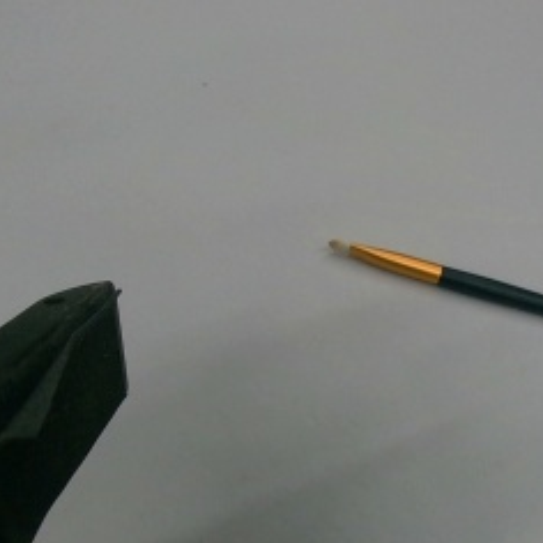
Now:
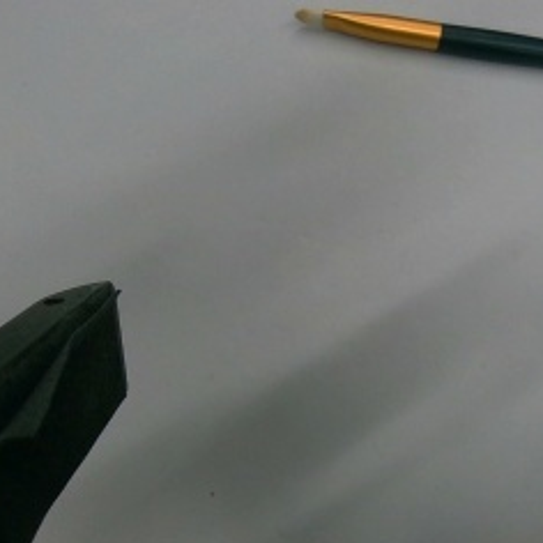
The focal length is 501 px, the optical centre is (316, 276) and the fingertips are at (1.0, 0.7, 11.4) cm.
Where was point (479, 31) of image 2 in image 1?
[472, 275]
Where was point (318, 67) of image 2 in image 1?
[340, 284]
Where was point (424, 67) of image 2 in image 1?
[427, 296]
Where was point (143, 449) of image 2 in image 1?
out of view
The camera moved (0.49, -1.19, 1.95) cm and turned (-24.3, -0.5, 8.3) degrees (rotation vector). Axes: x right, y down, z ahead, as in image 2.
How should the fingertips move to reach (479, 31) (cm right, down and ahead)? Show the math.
In image 1: (472, 275)
Lens distortion: small
With the camera's turn undone = (472, 275) rotated by (24.3, 0.5, -8.3) degrees = (475, 22)
Parallax in y = 22 - 31 = -9 px, too small to triangulate
Estimated depth ~ 14.9 cm
Right of the camera = (x - centre x) * depth / focal length = (479 - 316) * 14.9 / 501 = 4.8 cm
Down from the camera = (y - centre y) * depth / focal length = (31 - 276) * 14.9 / 501 = -7.3 cm
Offset = (right, down, depth) - fingertips = (4.8, -7.3, 14.9) - (1.0, 0.7, 11.4) = (3.8, -8.0, 3.5) cm
Would the fingertips close on that exact spot? no
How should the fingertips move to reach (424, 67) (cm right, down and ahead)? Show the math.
In image 1: (427, 296)
Lens distortion: small, but there's too little parallax to triangulate reliably
Estimated depth ~ 15.2 cm
Right of the camera = (x - centre x) * depth / focal length = (424 - 316) * 15.2 / 501 = 3.3 cm
Down from the camera = (y - centre y) * depth / focal length = (67 - 276) * 15.2 / 501 = -6.3 cm
Offset = (right, down, depth) - fingertips = (3.3, -6.3, 15.2) - (1.0, 0.7, 11.4) = (2.3, -7.0, 3.8) cm
Would the fingertips close on that exact spot? no
